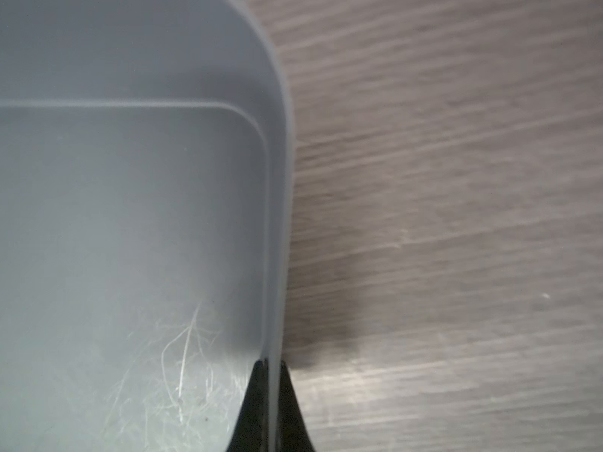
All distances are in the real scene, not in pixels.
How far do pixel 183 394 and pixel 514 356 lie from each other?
0.420ft

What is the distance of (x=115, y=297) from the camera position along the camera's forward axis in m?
0.091

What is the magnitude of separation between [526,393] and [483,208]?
0.224ft

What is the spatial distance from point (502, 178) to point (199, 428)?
144mm

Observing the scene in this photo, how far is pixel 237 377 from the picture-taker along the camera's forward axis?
0.328ft

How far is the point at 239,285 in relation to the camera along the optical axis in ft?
0.314

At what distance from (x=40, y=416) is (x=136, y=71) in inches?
5.38

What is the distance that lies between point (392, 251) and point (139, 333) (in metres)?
0.102

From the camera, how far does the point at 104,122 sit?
0.081 metres

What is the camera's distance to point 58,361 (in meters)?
0.093

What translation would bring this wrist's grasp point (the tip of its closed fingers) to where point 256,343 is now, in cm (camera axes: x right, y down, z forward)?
(-0.8, -0.8, 0.5)

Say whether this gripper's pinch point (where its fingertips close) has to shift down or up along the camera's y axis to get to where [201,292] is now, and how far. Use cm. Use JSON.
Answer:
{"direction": "up", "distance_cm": 2.7}

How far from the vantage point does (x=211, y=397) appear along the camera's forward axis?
0.100m

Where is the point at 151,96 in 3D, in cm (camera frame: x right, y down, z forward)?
(-5.1, -4.1, 8.1)

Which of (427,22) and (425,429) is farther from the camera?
(425,429)

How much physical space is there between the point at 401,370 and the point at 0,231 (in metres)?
0.163

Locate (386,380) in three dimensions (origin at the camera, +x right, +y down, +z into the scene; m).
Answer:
(0.033, 0.057, 0.104)

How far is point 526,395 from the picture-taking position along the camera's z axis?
0.344ft

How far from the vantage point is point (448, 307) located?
0.327 feet

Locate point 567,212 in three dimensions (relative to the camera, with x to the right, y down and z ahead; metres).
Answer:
(0.088, -0.004, 0.095)

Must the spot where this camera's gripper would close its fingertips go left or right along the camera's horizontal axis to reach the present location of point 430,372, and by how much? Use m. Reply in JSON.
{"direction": "right", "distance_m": 0.059}

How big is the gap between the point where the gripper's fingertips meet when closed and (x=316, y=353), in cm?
1.8

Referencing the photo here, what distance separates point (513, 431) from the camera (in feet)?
0.351

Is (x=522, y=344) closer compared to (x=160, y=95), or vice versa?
(x=160, y=95)
